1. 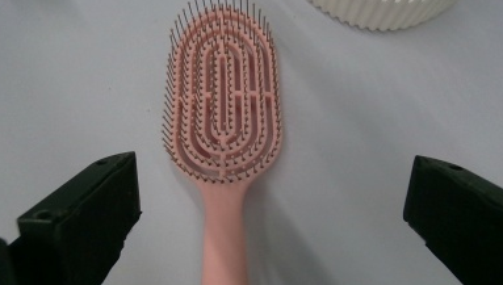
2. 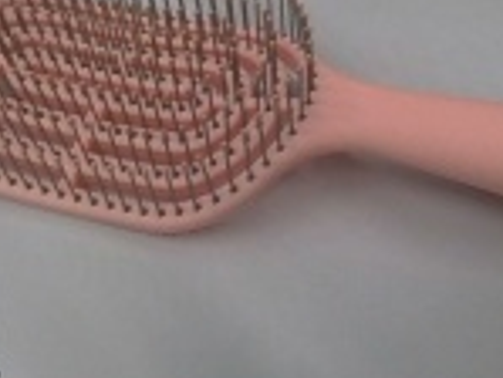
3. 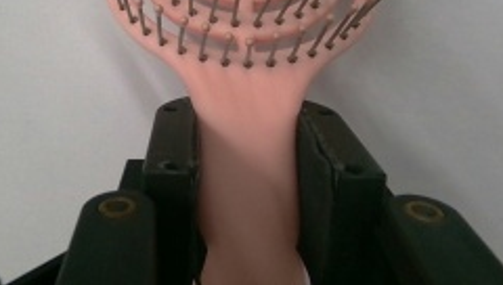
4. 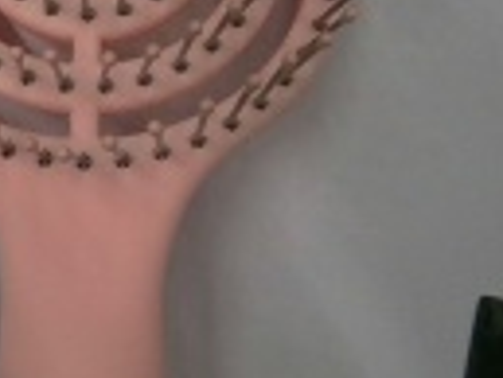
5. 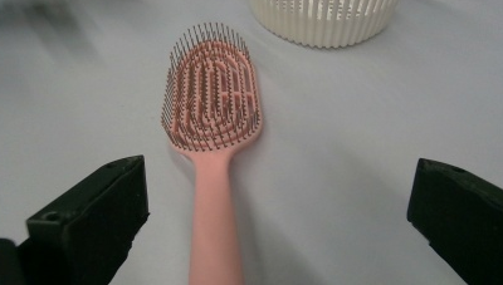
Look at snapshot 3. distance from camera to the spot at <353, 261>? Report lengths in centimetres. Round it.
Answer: 8
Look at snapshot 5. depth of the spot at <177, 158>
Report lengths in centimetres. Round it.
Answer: 20
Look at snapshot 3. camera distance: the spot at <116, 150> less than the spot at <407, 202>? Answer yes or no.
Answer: No.
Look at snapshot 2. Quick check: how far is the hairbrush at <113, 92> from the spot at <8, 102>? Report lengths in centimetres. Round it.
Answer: 3
